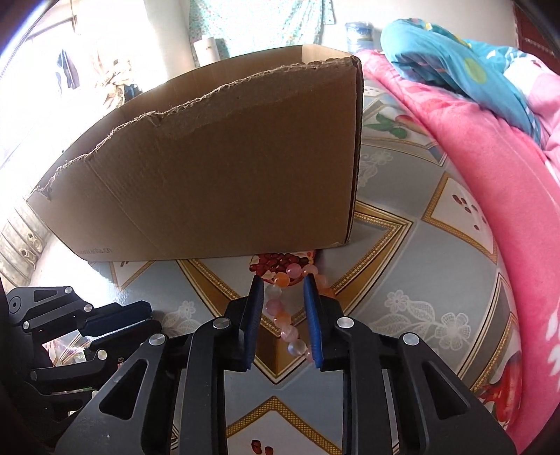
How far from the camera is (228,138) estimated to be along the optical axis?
0.251ft

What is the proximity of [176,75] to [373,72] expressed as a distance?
67.91 inches

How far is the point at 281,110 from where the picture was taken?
69mm

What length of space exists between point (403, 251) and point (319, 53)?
0.483ft

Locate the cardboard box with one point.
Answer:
(224, 168)

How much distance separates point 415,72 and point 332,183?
1.348 feet

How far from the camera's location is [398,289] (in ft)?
0.353

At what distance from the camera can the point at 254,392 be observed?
0.299 feet

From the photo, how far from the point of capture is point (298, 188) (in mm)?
99

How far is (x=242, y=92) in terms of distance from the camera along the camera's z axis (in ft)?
0.204

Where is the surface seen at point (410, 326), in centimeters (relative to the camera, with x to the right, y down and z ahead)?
(6.6, 5.1, 9.2)

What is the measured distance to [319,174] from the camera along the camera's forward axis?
0.093 m

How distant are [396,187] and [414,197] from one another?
18 mm

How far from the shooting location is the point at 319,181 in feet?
0.314

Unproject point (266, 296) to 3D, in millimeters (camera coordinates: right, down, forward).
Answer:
(-12, 40, 126)

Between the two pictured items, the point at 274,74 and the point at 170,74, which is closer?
the point at 274,74

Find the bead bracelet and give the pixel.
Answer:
[285,324]

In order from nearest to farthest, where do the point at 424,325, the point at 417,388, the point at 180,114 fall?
the point at 417,388, the point at 180,114, the point at 424,325

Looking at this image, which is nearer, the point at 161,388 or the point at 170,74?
the point at 161,388
